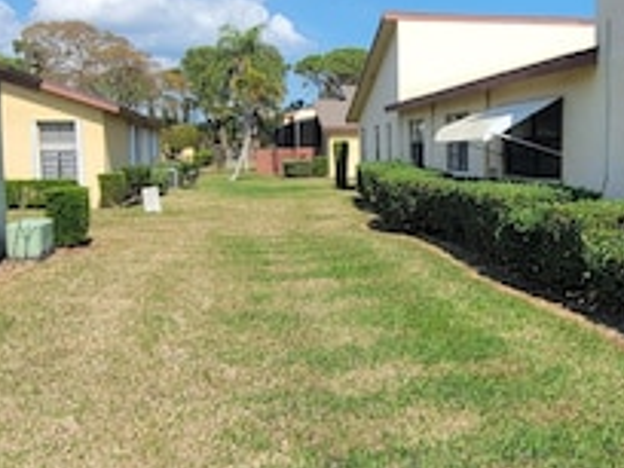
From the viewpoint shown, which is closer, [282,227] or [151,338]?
[151,338]

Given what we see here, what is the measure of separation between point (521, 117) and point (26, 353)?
821 centimetres

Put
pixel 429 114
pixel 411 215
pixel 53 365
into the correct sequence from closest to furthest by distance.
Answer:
1. pixel 53 365
2. pixel 411 215
3. pixel 429 114

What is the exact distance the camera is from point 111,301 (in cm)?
913

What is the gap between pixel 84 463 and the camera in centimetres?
457

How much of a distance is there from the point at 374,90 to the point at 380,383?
24.5 metres

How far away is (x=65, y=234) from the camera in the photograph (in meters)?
13.8

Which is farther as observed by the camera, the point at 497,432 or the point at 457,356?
the point at 457,356

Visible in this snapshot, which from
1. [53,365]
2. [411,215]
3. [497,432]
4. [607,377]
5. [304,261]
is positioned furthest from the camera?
[411,215]

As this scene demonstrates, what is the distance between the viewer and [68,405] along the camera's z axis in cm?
560

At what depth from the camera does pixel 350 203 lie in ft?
75.5

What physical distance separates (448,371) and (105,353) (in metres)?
2.76

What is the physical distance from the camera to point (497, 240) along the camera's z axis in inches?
398

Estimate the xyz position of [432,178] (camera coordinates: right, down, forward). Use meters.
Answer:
(2.21, -0.99, 14.85)

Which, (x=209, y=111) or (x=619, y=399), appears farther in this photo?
(x=209, y=111)

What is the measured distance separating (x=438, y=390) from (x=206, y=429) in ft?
4.88

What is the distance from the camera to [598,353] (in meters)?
6.08

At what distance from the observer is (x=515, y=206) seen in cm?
947

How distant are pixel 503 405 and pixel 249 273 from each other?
6.02m

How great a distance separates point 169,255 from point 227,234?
2.71 metres

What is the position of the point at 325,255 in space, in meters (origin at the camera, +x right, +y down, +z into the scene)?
(0.26, 0.30, 12.14)

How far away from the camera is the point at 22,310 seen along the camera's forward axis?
8746 mm

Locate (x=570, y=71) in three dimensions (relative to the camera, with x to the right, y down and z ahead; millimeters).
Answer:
(3721, -2322, 11554)
